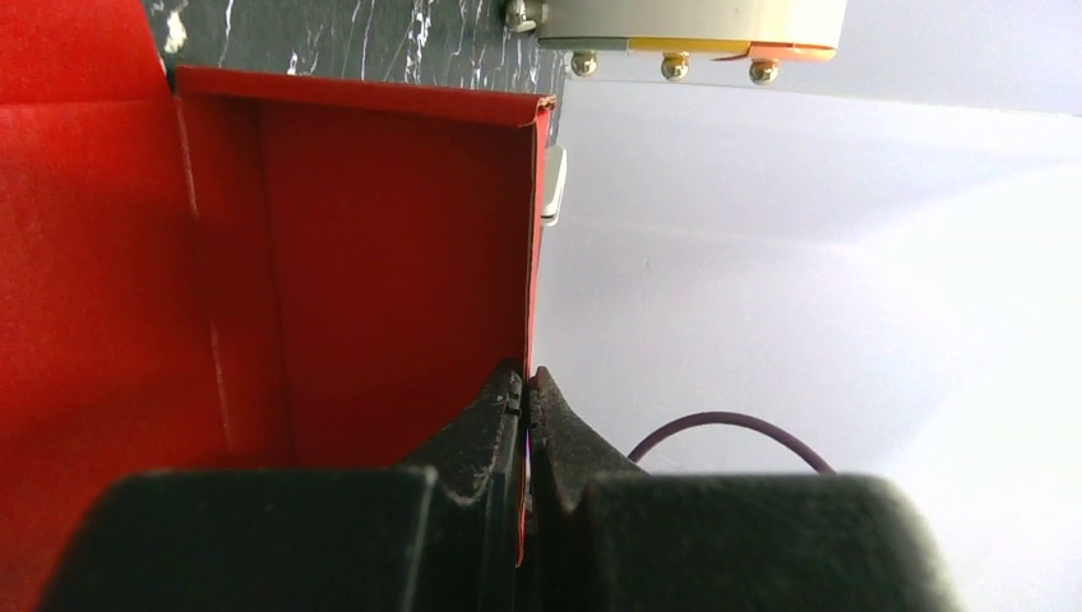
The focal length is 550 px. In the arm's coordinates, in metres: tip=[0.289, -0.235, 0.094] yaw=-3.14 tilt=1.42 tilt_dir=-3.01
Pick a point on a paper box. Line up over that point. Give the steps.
Paper box: pixel (370, 255)
Where the gripper would land: (439, 366)
Error right in the picture ≈ 0.015 m, after correcting for the viewing angle (in raw pixels, the point is left of the landing spot)
Error up in the picture ≈ 0.024 m
Picture right, in the arm's axes = (cos(yaw), sin(yaw)) = (cos(-3.14), sin(-3.14)) = (-1.000, -0.002)
Picture up, in the arm's axes = (-sin(yaw), cos(yaw)) = (0.002, -1.000)
Move = error right * picture right + error up * picture up = 0.015 * (-1.000, -0.002) + 0.024 * (0.002, -1.000) = (-0.015, -0.024) m
Target = tip + move = (0.289, -0.235) + (-0.015, -0.024) = (0.274, -0.259) m
Length of the move = sqrt((-0.015)^2 + (-0.024)^2) = 0.028 m
Lined up before the move (within 0.02 m)? 0.028 >= 0.02, so no
